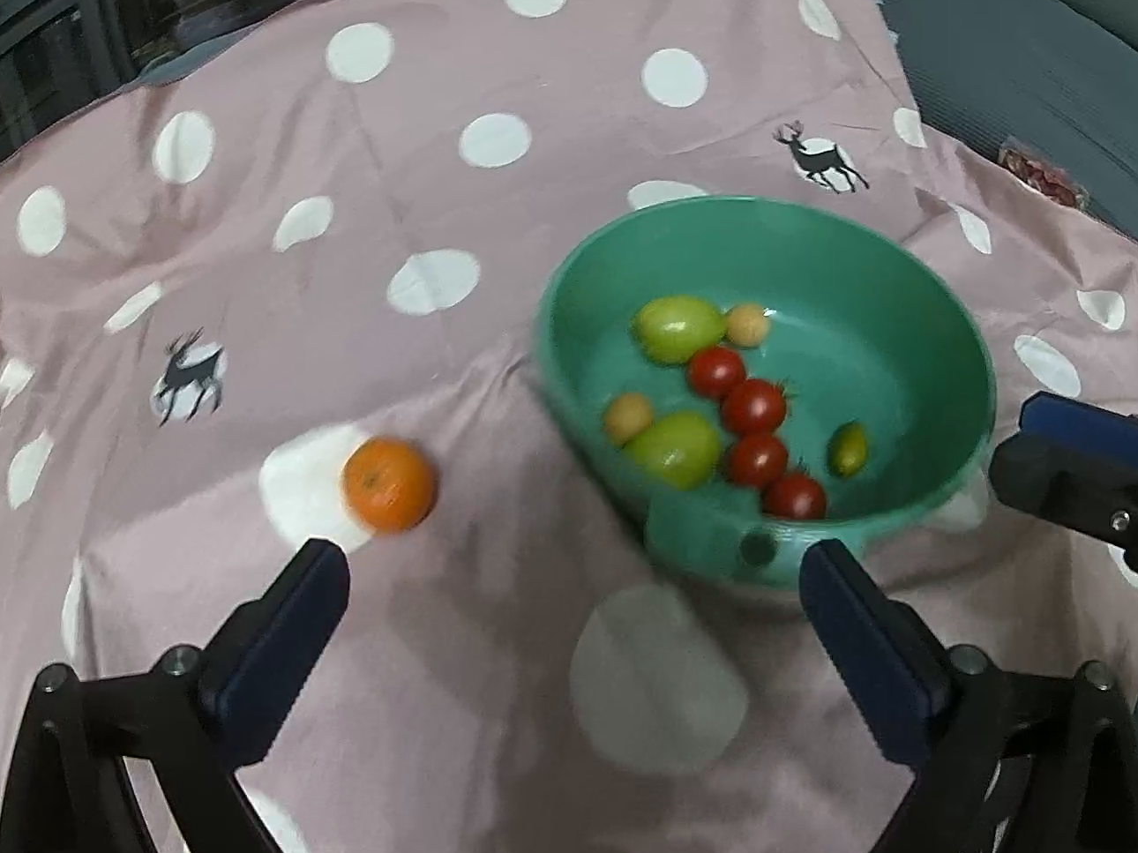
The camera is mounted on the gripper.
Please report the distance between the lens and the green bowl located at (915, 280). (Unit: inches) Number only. 9.6
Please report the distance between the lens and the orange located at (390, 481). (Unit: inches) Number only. 8.9
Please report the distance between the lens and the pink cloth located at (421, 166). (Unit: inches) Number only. 18.4
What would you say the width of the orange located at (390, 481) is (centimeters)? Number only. 4.4
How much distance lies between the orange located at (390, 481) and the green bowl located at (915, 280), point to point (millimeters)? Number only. 280
